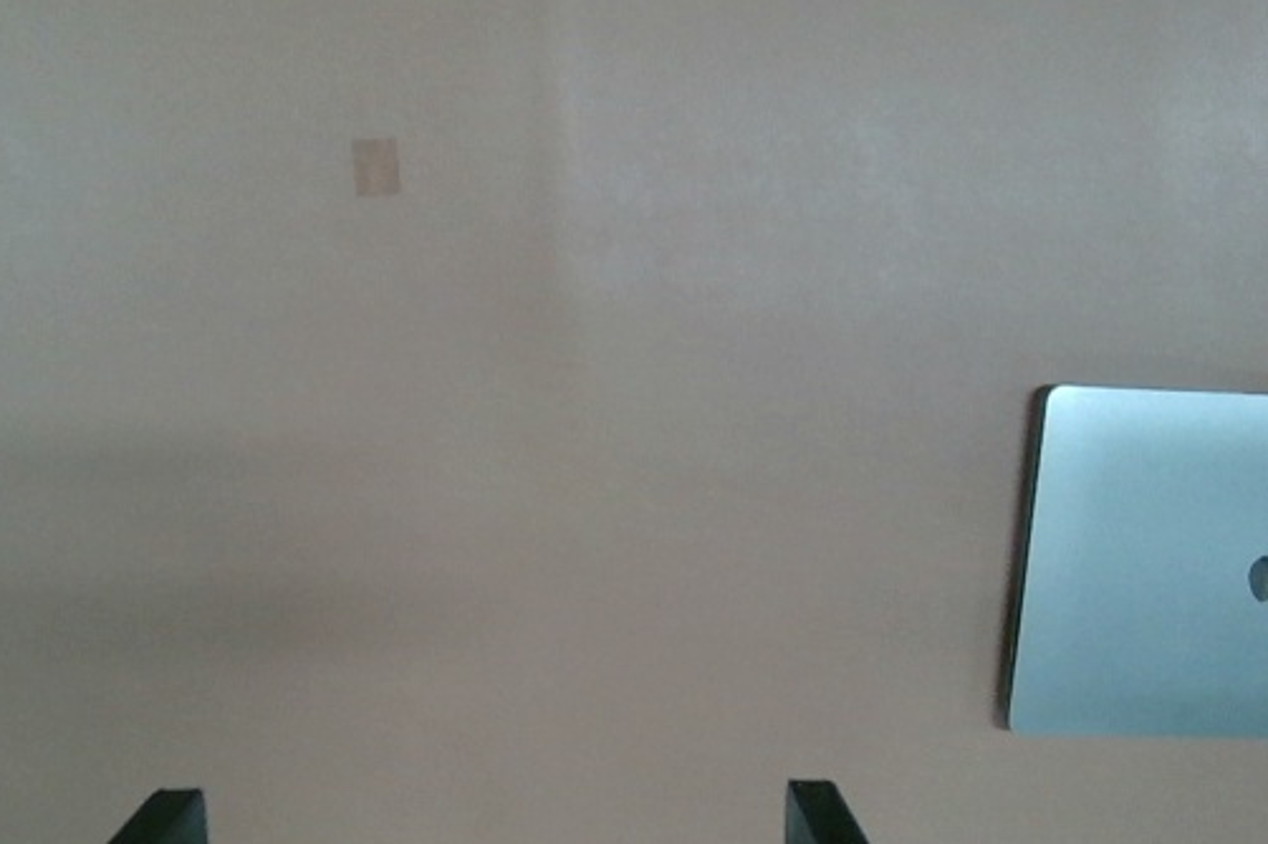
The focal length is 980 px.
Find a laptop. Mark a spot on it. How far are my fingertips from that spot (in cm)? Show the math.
Where the fingertips would meet: pixel (502, 803), depth ≈ 16.4 cm
Laptop: pixel (1188, 600), depth ≈ 57.8 cm
Ahead = object depth - fingertip depth = 57.8 - 16.4 = 41.4 cm
Right of the fingertips ≈ 38.3 cm
Down from the fingertips ≈ 3.7 cm
Straight-line distance = sqrt(ahead^2 + right^2 + down^2) = sqrt(41.4^2 + 38.3^2 + 3.7^2) = 56.5 cm
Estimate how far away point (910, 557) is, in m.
0.569
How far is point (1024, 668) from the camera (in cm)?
57.8
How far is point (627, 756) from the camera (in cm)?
57.3
